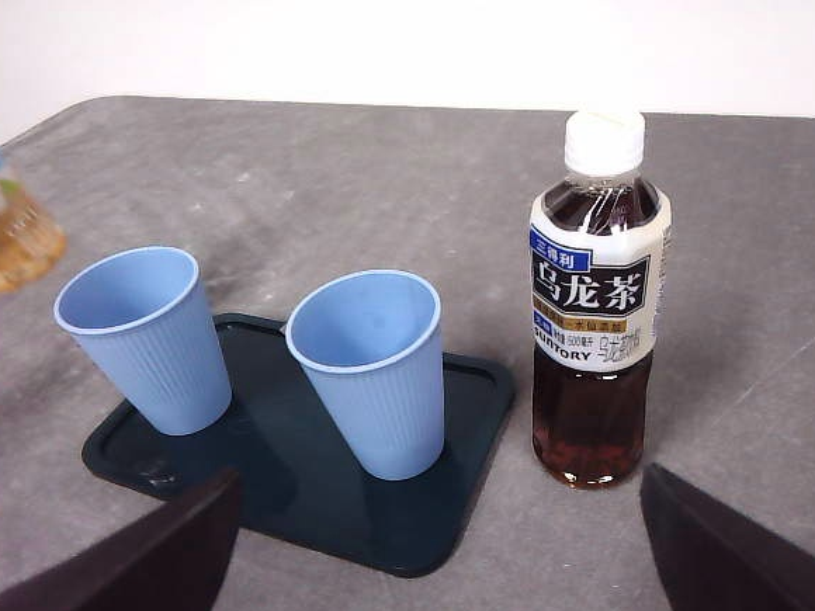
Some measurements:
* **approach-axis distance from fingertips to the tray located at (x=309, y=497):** 216 millimetres.
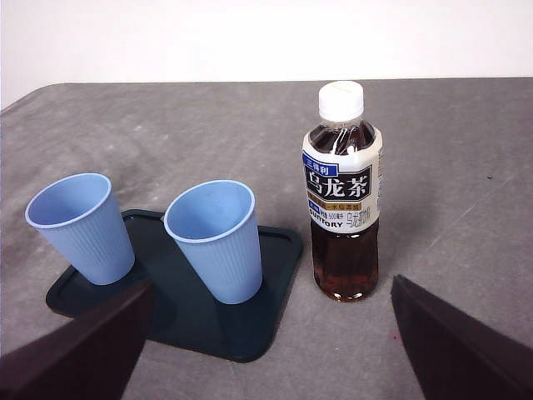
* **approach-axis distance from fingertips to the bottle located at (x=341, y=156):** 152 millimetres.
